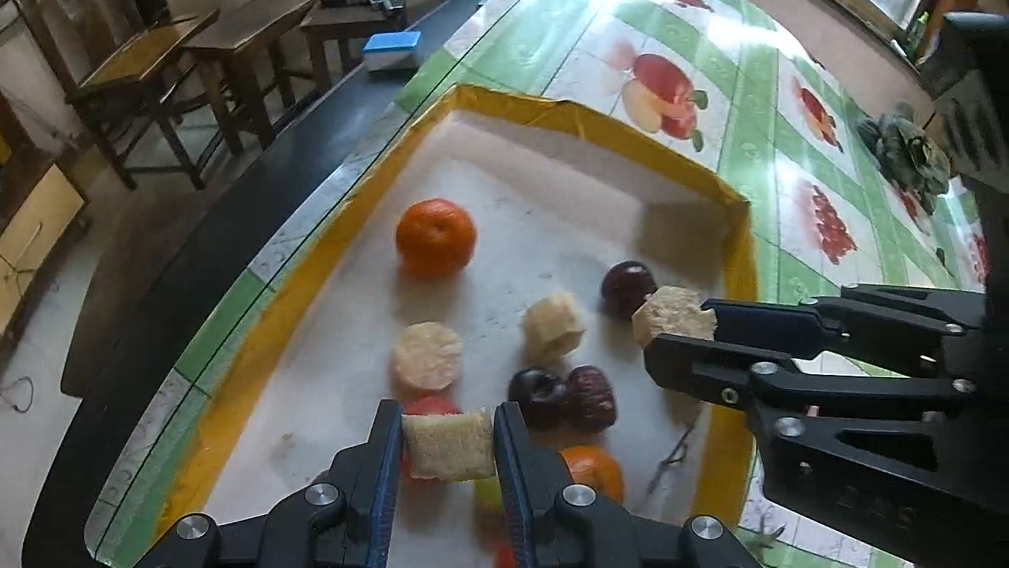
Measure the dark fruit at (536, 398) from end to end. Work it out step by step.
Actual size ≈ 2.4 cm
Edges: (534, 428), (539, 368)
Apparent size = √((539 − 534)² + (428 − 368)²) = 60 px
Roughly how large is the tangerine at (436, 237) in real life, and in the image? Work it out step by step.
Actual size ≈ 3.5 cm
Edges: (397, 249), (474, 227)
Apparent size = √((474 − 397)² + (249 − 227)²) = 80 px
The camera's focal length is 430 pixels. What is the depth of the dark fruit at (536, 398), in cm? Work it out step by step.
Distance from the camera = focal length × actual size ÷ apparent size = 430 × 2.4 ÷ 60 = 17.2 cm
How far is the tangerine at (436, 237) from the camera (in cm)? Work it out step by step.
Distance from the camera = focal length × actual size ÷ apparent size = 430 × 3.5 ÷ 80 = 18.8 cm
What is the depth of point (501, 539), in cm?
15.9
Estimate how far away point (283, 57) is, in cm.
126.1
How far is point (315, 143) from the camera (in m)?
0.26
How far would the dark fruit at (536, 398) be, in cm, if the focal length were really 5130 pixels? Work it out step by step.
Distance from the camera = focal length × actual size ÷ apparent size = 5130 × 2.4 ÷ 60 = 205.2 cm
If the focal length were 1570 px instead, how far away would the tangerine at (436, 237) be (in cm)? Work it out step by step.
Distance from the camera = focal length × actual size ÷ apparent size = 1570 × 3.5 ÷ 80 = 68.7 cm
